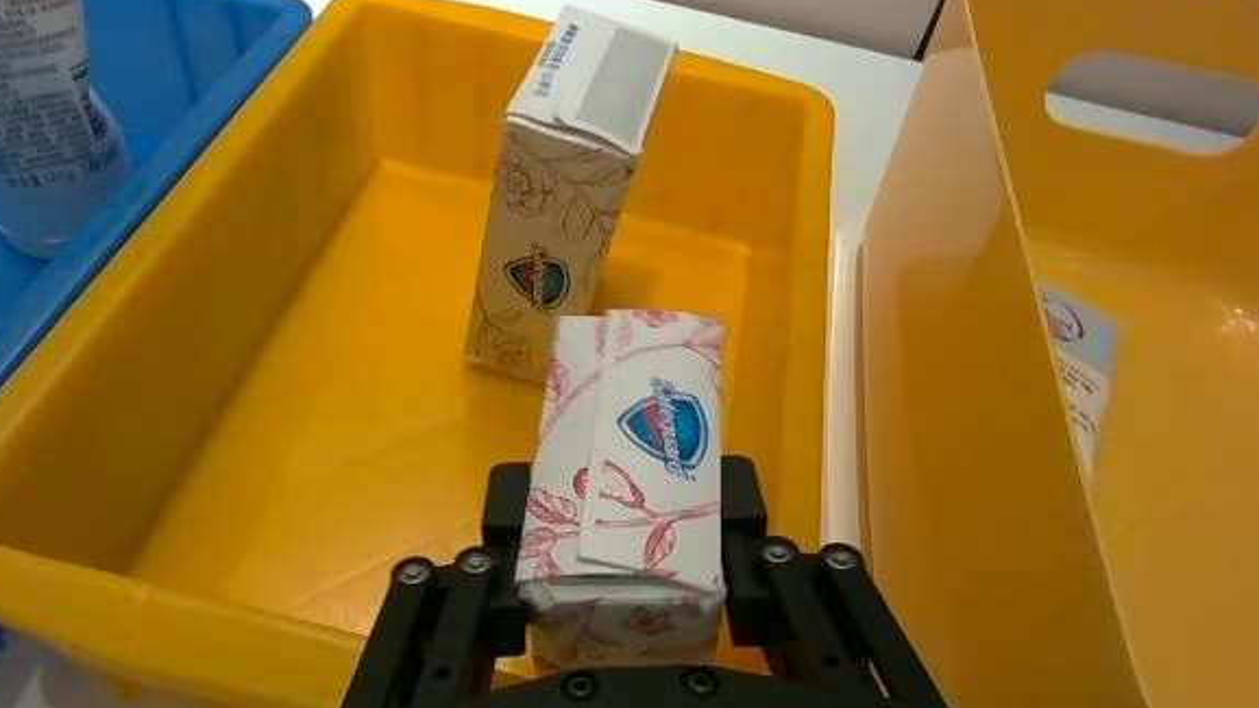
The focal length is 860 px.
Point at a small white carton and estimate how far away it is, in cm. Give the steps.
Location: (628, 473)
Edges: (529, 489), (719, 487)
Size in pixels = sqrt((719 - 529)^2 + (489 - 487)^2) = 190 px
Real size: about 3.4 cm
Distance from the camera = focal length * real size / size in pixels = 860 * 3.4 / 190 = 15.4 cm
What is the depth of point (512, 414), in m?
0.274
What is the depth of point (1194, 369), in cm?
31.7
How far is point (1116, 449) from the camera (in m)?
0.295
